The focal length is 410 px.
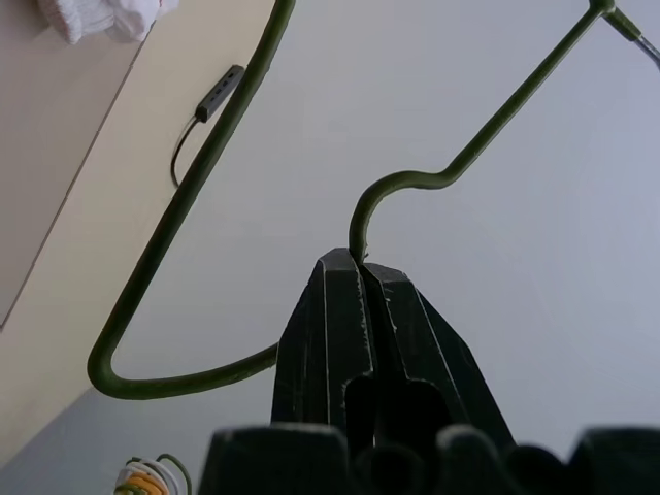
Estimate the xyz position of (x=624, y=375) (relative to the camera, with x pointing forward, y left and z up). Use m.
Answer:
(0.650, -0.483, -0.209)

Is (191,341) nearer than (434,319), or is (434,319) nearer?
(434,319)

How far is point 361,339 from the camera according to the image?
65 millimetres

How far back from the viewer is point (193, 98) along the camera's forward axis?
47.2 centimetres

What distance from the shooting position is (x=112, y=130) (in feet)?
1.140

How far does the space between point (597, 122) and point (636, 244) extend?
0.204 metres

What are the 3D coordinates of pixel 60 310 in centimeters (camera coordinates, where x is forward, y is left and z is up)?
(42.8, 28.1, -6.8)

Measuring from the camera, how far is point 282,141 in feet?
2.242

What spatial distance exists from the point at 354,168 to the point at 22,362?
528 mm

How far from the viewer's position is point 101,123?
325 mm

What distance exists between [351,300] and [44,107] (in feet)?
0.888

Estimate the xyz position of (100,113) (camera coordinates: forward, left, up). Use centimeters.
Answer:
(31.7, 17.6, 10.4)

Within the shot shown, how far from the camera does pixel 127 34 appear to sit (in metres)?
0.266

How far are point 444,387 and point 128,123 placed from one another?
0.382 metres

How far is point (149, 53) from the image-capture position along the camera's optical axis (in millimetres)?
326

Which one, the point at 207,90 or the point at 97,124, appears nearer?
the point at 97,124

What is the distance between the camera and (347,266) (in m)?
0.083

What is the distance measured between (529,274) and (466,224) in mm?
129

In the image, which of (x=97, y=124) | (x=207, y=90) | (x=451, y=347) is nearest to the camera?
(x=451, y=347)

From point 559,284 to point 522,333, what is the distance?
0.097 meters

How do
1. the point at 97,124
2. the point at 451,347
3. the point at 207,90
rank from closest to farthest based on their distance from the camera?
the point at 451,347, the point at 97,124, the point at 207,90

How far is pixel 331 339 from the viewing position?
0.213 ft

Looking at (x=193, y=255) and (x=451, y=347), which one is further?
(x=193, y=255)
